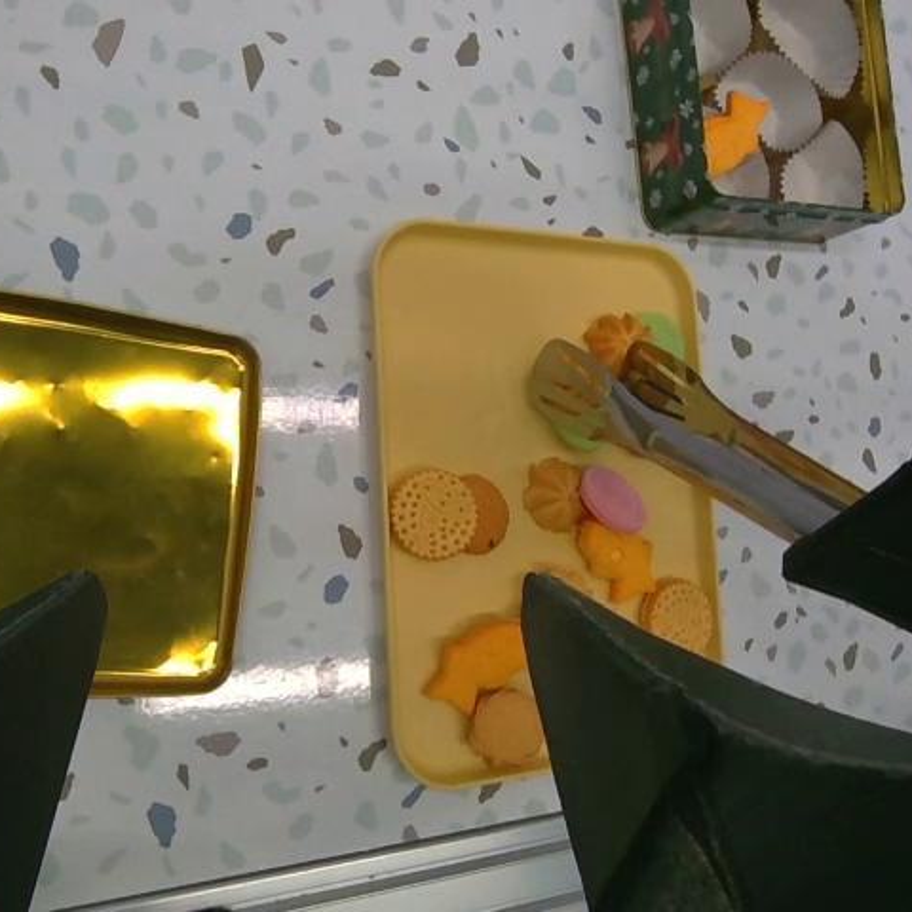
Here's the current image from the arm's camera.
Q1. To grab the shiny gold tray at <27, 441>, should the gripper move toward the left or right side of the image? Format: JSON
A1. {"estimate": "left"}

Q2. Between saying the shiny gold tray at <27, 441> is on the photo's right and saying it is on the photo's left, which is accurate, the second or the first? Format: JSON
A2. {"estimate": "the second"}

